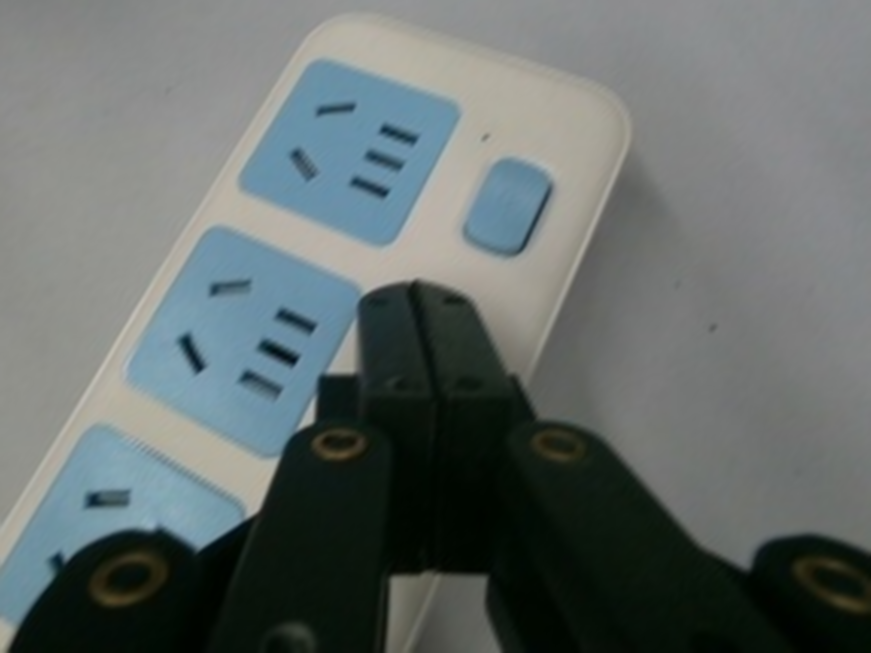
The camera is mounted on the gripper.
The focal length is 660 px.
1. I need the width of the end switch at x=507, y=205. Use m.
0.011 meters
